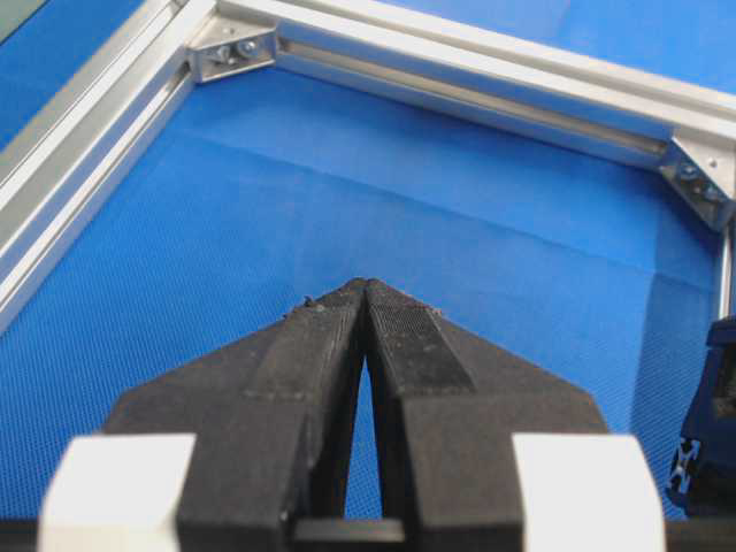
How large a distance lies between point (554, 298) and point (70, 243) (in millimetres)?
173

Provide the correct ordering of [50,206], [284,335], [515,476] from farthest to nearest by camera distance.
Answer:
1. [50,206]
2. [284,335]
3. [515,476]

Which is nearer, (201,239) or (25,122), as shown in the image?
(201,239)

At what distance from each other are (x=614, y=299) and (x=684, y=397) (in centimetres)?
4.1

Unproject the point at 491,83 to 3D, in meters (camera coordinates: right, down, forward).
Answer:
(0.055, -0.076, 0.295)

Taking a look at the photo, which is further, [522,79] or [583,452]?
[522,79]

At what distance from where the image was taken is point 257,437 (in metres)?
0.07

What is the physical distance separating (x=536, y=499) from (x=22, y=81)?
0.31 m

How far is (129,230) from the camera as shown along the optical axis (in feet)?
0.88

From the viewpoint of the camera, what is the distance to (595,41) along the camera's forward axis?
35.9 centimetres

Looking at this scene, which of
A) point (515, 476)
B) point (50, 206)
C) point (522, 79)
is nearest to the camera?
point (515, 476)

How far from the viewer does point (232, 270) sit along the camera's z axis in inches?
10.19

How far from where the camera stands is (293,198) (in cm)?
28.2

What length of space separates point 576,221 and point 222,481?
0.800 ft

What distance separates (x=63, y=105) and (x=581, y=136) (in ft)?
0.66

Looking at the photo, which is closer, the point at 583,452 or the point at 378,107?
the point at 583,452

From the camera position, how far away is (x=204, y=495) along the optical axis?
62 mm

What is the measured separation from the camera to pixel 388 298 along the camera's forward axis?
13.3 cm

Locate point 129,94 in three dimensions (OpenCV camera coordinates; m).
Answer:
(-0.084, -0.065, 0.272)

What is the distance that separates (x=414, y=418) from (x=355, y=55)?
0.856 ft

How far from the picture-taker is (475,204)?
28.6 cm

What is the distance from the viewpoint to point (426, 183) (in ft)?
0.96

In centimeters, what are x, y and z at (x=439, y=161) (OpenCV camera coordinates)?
(3.5, -4.5, 29.9)
